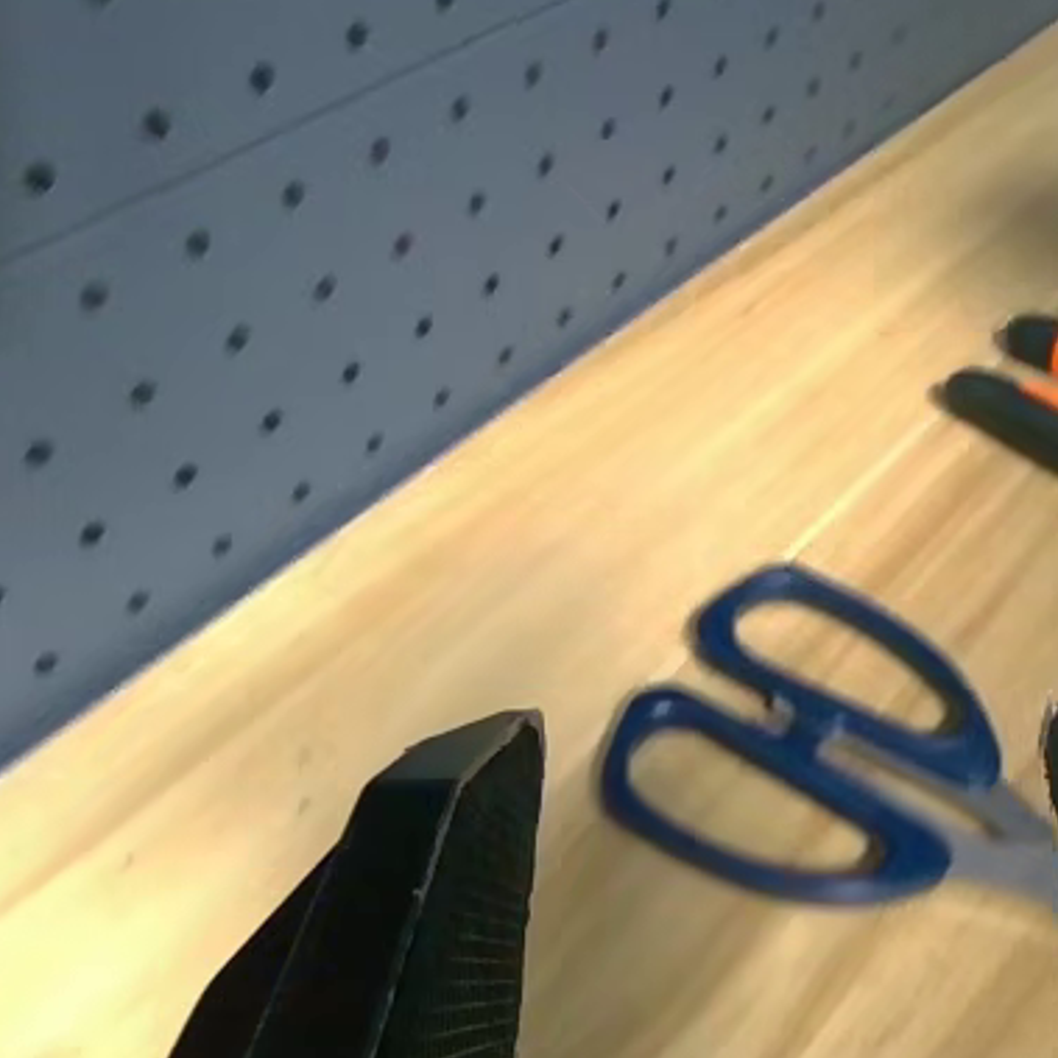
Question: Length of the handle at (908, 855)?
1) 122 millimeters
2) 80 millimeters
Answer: 2) 80 millimeters

